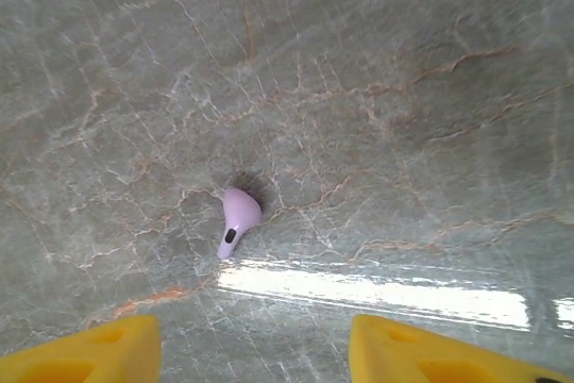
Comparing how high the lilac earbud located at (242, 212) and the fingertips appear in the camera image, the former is higher.
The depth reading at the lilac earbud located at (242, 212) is 6.0 inches.
